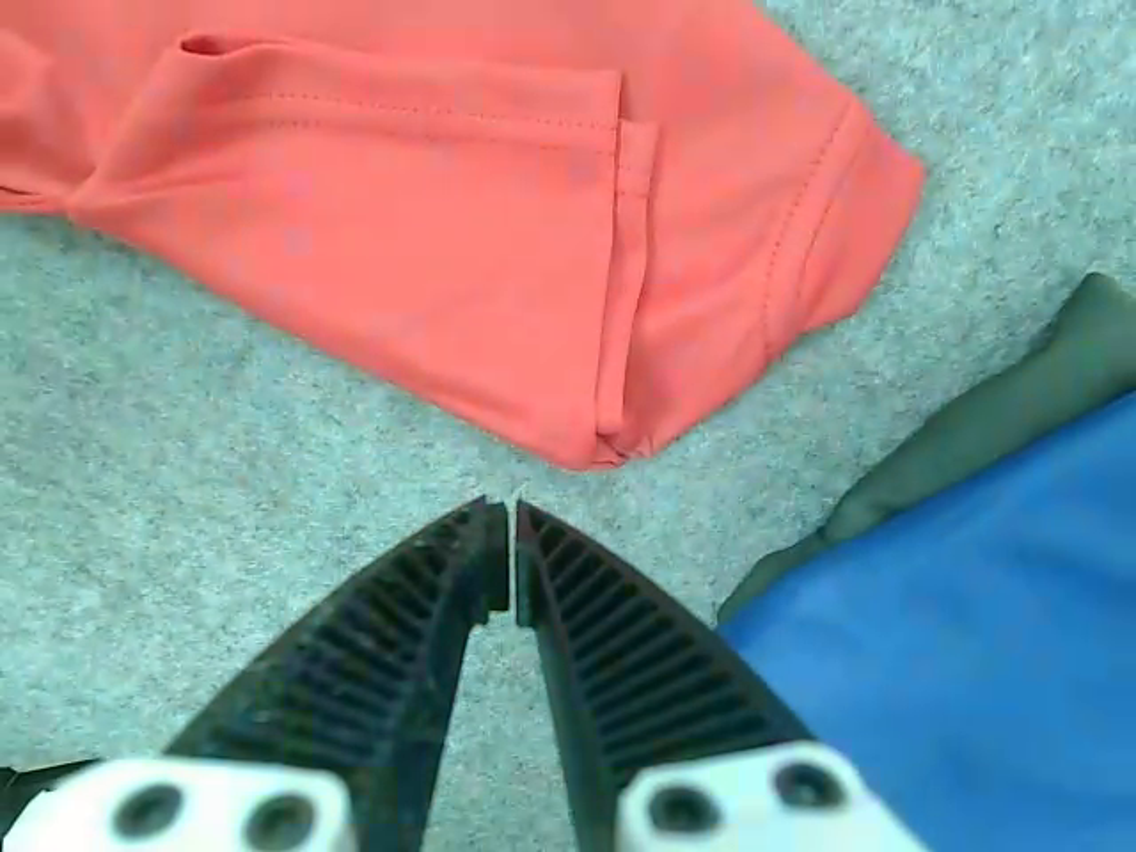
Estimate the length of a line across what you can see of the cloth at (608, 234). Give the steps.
Real size ≈ 19.2 cm
Opposite edges: (110, 234), (900, 234)
Size in pixels = 900 − 110 = 790 px
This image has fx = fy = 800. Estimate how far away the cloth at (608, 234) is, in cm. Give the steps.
Depth = focal length × real size / size in pixels = 800 × 19.2 / 790 = 19.4 cm
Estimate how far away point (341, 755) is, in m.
0.08
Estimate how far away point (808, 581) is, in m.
0.21
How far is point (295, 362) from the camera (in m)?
0.22
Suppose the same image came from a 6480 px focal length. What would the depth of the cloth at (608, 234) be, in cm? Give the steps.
Depth = focal length × real size / size in pixels = 6480 × 19.2 / 790 = 157.5 cm
